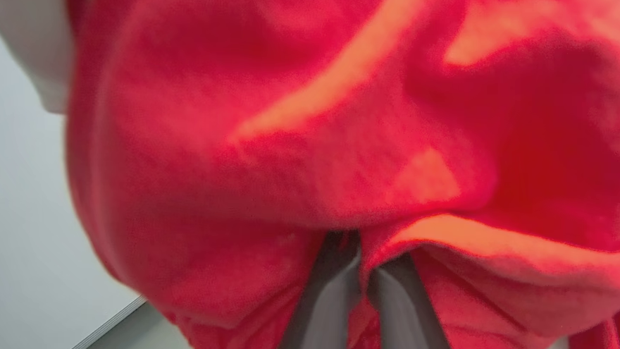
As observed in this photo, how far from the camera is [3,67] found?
0.388 m

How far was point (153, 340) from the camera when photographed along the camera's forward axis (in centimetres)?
60.4

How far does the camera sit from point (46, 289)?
473 mm

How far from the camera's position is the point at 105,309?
1.771 ft

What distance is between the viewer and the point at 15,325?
1.503ft

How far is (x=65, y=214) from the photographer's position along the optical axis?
462mm

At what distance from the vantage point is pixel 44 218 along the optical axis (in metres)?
0.446

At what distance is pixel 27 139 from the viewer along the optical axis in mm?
409

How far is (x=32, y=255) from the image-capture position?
44.9 cm
